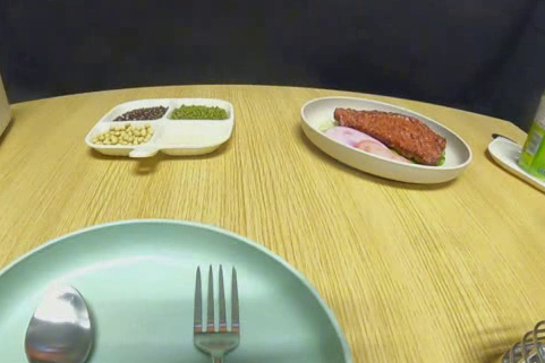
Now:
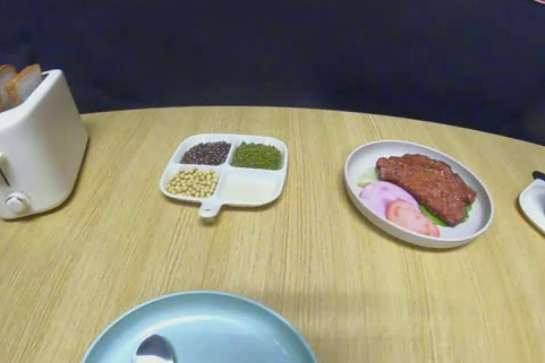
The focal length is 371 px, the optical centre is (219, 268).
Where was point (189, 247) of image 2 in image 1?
[119, 195]
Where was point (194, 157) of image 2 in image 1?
[127, 118]
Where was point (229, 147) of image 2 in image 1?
[167, 109]
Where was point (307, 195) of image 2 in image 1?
[260, 142]
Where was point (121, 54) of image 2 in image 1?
[55, 41]
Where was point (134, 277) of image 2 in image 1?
[43, 230]
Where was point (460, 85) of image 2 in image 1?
[407, 59]
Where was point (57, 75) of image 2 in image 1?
out of view
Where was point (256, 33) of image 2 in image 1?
[195, 12]
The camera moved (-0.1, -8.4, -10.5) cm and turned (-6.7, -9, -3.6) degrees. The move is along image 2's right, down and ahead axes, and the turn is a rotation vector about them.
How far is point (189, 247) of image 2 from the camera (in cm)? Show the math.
In image 1: (119, 195)
Lens distortion: too large to triangulate
Depth ≈ 40.5 cm
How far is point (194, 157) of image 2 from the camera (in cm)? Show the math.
In image 1: (127, 118)
Lens distortion: too large to triangulate
Depth ≈ 49.6 cm
